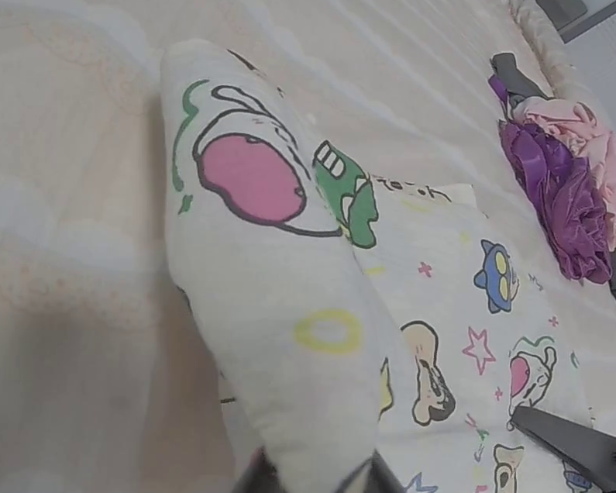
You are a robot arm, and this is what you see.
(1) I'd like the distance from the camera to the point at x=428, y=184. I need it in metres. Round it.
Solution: Around 0.27m
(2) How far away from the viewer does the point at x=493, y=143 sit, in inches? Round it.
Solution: Around 16in
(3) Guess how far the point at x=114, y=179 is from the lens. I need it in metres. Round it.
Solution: Around 0.13m
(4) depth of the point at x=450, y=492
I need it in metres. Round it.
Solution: Around 0.13m
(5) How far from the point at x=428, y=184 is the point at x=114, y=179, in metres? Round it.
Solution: Around 0.21m
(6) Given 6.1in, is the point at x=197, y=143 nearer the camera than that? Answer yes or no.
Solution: Yes
